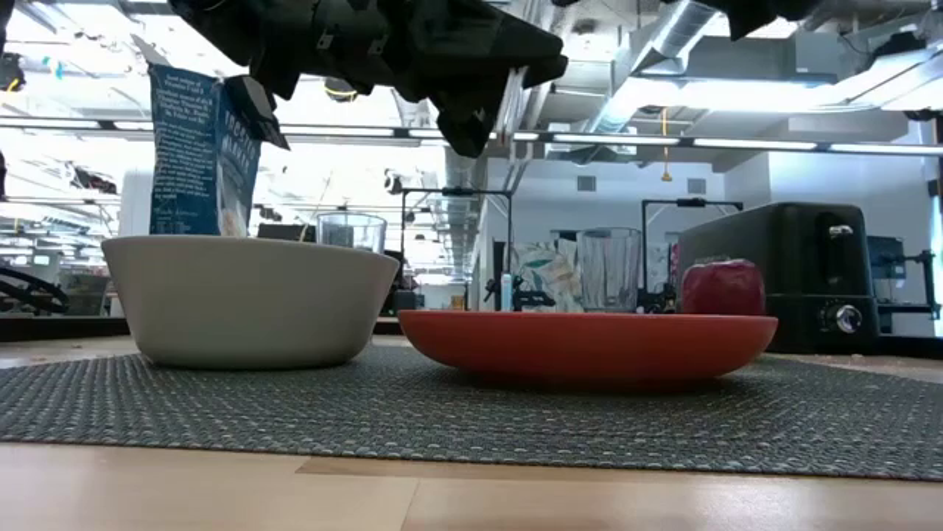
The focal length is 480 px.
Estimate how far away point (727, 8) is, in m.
0.387
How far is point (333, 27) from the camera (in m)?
0.296
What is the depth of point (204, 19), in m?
0.323
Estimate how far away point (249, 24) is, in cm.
33.7
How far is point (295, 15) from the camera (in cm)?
30.9
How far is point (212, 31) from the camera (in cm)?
33.0
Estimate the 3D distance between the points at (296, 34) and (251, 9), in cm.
5.1
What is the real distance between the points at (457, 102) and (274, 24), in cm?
13.6
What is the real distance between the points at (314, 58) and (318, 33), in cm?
1.9
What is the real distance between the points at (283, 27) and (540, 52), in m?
0.175
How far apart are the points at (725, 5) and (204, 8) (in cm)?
38.7
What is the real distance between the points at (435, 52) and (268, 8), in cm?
14.0
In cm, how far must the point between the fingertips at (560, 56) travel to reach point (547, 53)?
1.1
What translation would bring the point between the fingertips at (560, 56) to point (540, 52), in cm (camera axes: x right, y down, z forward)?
-1.2, 0.1, -0.7
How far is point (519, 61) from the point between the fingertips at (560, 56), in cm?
2.3
